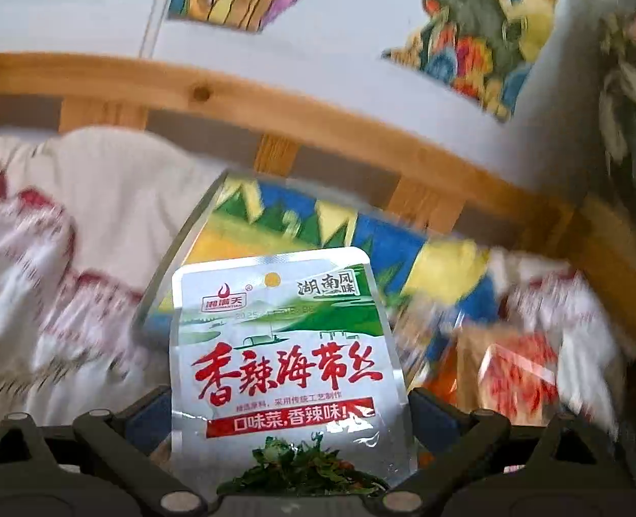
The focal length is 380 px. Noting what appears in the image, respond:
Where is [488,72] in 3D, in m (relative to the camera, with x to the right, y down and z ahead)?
(0.257, -0.284, 0.478)

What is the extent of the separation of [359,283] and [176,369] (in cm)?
8.7

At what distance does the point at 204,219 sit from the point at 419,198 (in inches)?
11.16

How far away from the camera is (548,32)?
43.6 centimetres

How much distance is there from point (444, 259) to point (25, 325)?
18.02 inches

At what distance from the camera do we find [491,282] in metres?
0.427

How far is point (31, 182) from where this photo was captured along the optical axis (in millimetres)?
282

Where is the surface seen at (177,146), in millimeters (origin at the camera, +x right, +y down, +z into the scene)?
(-165, -138, 421)

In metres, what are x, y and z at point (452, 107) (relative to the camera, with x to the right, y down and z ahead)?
(0.200, -0.226, 0.503)

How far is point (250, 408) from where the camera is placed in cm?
12.6

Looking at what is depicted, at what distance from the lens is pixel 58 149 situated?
0.326 m

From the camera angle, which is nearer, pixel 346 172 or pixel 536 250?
pixel 346 172

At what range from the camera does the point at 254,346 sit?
5.65 inches

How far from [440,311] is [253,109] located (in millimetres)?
302

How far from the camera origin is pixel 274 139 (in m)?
0.432

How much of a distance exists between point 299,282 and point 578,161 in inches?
26.20

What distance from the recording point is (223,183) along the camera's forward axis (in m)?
0.436

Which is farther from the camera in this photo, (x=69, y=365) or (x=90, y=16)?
(x=90, y=16)

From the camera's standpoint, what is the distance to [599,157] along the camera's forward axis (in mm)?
560

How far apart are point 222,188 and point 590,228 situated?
1.990 feet

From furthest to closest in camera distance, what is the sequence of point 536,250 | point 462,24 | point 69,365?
point 536,250 → point 462,24 → point 69,365

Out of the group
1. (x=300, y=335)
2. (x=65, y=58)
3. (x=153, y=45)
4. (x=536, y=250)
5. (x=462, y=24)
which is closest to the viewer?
(x=300, y=335)

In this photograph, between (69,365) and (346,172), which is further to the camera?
(346,172)
